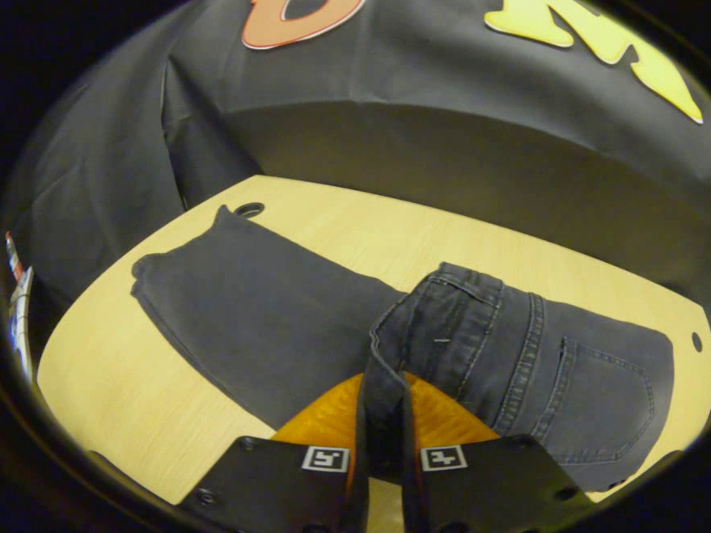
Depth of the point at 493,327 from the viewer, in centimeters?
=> 14.6 cm
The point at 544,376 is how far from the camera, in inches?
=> 4.9 in
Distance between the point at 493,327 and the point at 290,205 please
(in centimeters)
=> 37.5 cm
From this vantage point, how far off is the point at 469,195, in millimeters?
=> 354 mm
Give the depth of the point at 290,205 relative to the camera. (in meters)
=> 0.421 m
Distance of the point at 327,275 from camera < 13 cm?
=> no
